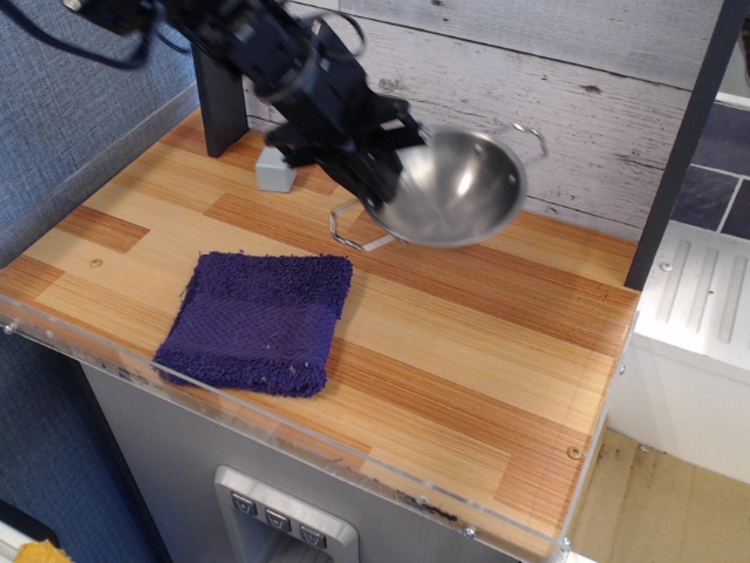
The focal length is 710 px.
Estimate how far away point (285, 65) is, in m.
0.362
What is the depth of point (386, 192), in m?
0.433
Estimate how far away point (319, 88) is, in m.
0.377
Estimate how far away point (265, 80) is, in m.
0.363
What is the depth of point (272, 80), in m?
0.364
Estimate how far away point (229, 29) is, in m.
0.349
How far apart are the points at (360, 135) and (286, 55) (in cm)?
6.5
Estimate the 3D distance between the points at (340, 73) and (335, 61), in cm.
0.7
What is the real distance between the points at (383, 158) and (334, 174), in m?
0.032
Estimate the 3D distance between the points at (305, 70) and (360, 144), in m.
0.058
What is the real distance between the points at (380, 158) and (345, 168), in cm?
2.5
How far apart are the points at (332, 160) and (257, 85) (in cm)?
6.9
